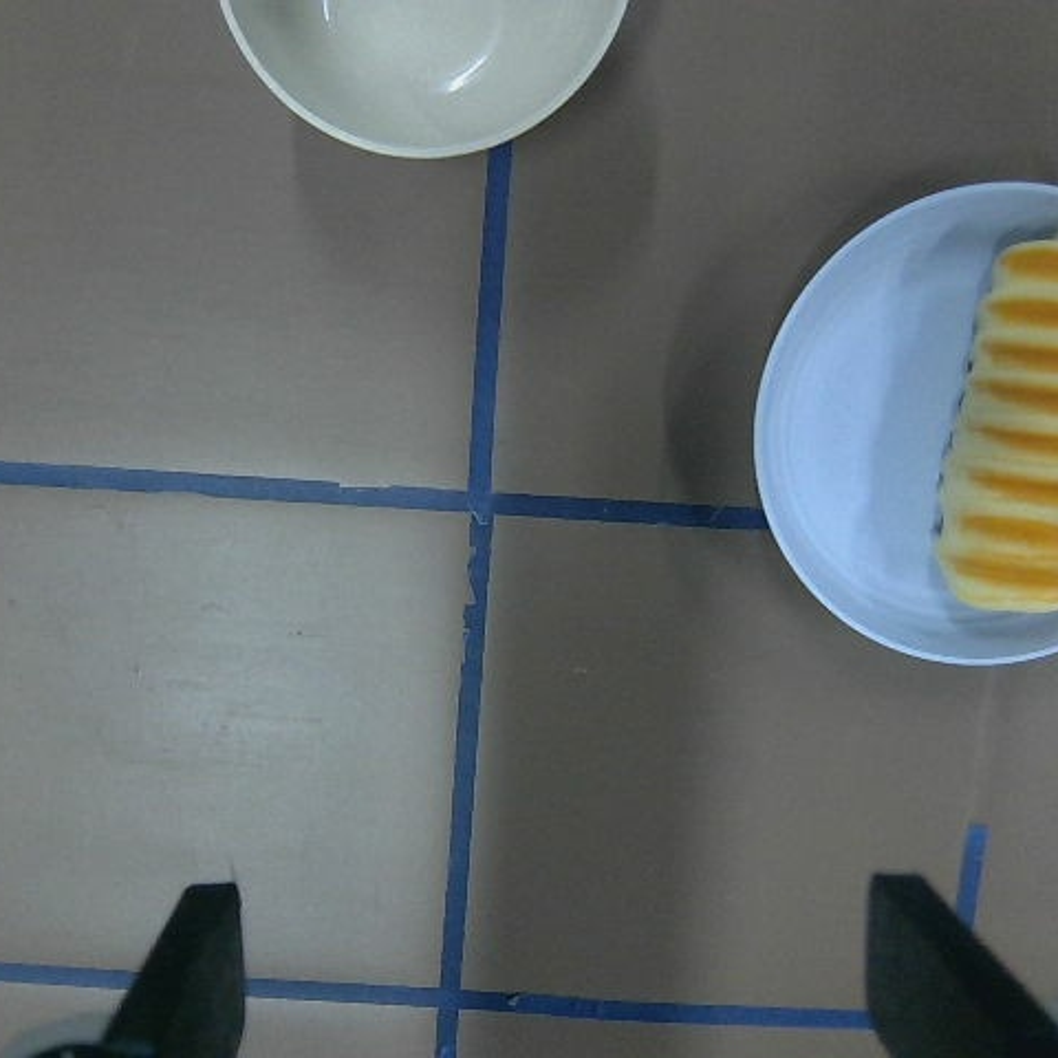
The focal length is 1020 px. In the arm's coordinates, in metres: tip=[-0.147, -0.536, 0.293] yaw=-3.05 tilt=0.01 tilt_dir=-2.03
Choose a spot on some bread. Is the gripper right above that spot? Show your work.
Bread: pixel (1028, 472)
Spot straight below the gripper: (496, 594)
Gap right in the image ≈ 0.212 m
Gap up in the image ≈ 0.052 m
Image right, in the arm's axes = (cos(yaw), sin(yaw)) = (cos(-3.05), sin(-3.05)) = (-0.996, -0.091)
Image up, in the arm's axes = (-sin(yaw), cos(yaw)) = (0.091, -0.996)
Move = gap right * image right + gap up * image up = 0.212 * (-0.996, -0.091) + 0.052 * (0.091, -0.996) = (-0.206, -0.071) m
Target = tip + move = (-0.147, -0.536) + (-0.206, -0.071) = (-0.353, -0.607) m
Length of the move = sqrt((-0.206)^2 + (-0.071)^2) = 0.218 m
Lined up (within 0.02 m)? 0.218 >= 0.02, so no
